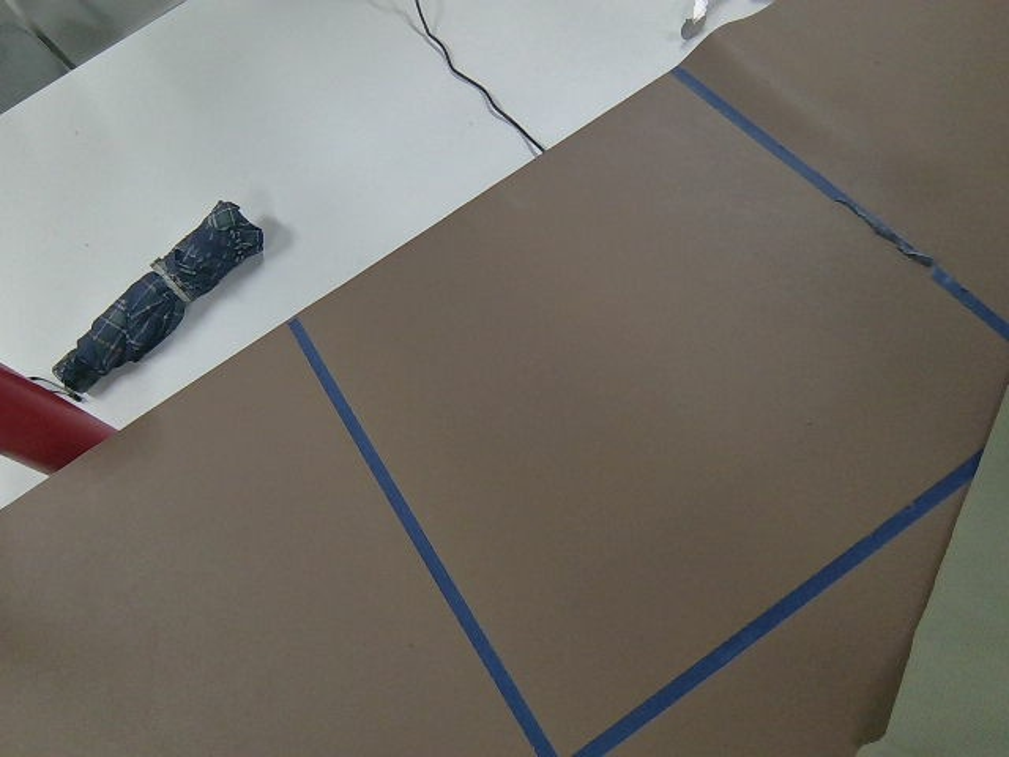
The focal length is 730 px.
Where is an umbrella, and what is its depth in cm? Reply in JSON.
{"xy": [148, 311], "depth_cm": 74.2}
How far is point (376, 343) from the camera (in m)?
0.589
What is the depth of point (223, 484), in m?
0.560
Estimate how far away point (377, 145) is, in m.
0.834
